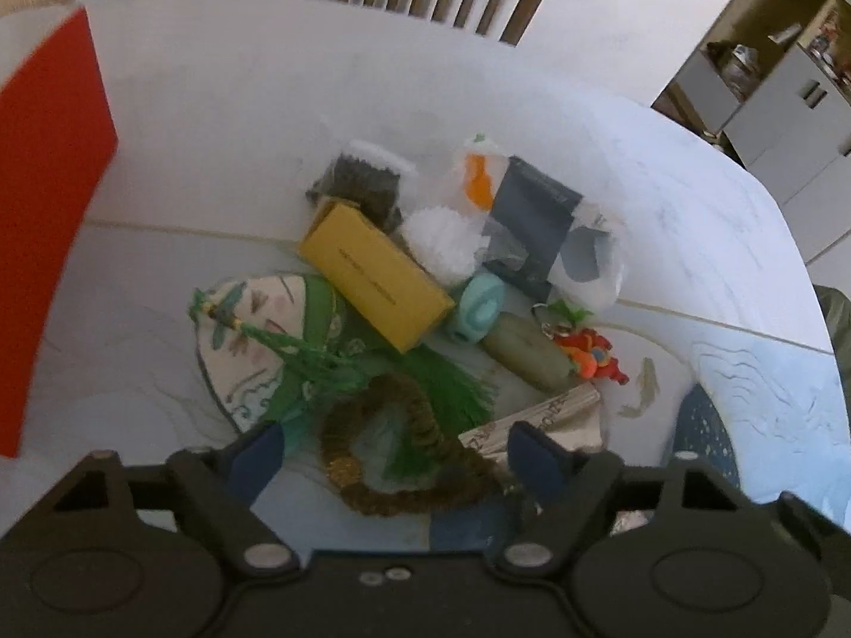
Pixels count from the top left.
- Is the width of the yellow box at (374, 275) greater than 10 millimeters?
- yes
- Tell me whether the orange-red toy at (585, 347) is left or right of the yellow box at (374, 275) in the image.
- right
